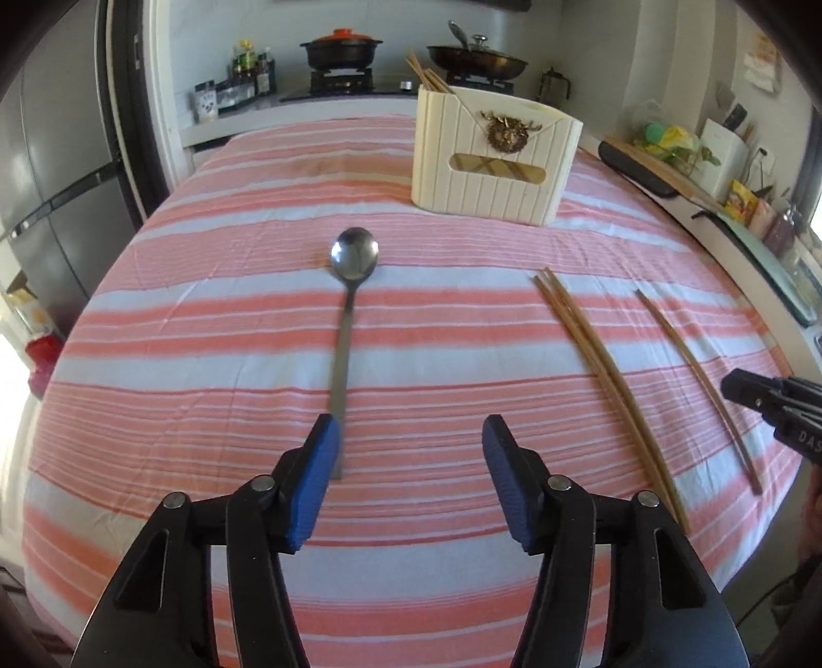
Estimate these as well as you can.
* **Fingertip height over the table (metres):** 0.026
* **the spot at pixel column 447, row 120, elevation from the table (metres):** 0.095
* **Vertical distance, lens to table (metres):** 0.149
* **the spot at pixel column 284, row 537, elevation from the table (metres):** 0.074
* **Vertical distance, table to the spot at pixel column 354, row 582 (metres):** 0.000
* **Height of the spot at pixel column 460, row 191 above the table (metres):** 0.024
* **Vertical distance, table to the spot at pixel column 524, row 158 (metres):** 0.070
